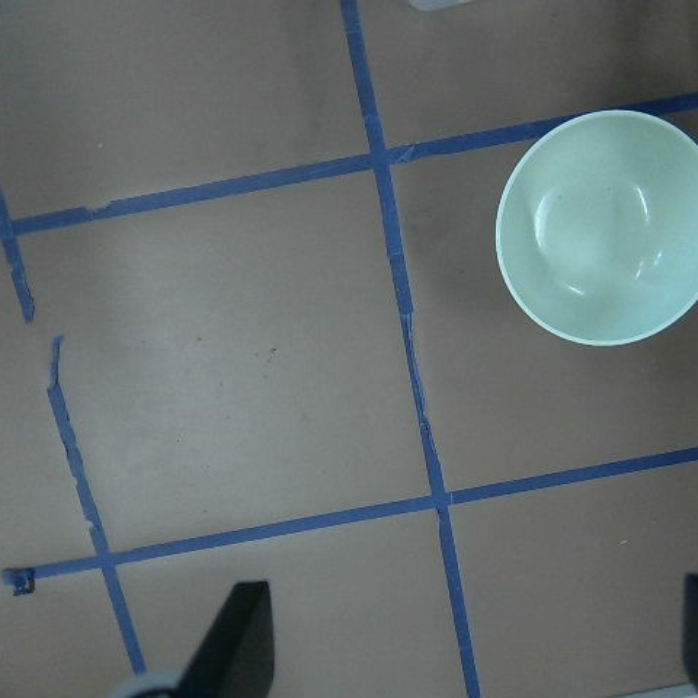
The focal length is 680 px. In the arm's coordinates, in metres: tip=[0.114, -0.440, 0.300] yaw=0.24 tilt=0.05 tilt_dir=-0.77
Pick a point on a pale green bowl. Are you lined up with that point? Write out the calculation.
Pale green bowl: at (611, 227)
Spot straight below the gripper: (429, 363)
Gap right in the picture ≈ 0.123 m
Gap up in the picture ≈ 0.089 m
Picture right, in the arm's axes = (cos(yaw), sin(yaw)) = (cos(0.24), sin(0.24)) = (0.971, 0.238)
Picture up, in the arm's axes = (-sin(yaw), cos(yaw)) = (-0.238, 0.971)
Move = gap right * picture right + gap up * picture up = 0.123 * (0.971, 0.238) + 0.089 * (-0.238, 0.971) = (0.098, 0.116) m
Goal = tip + move = (0.114, -0.440) + (0.098, 0.116) = (0.212, -0.324) m
Length of the move = sqrt(0.098^2 + 0.116^2) = 0.152 m
Lined up (within 0.02 m)? 0.152 >= 0.02, so no
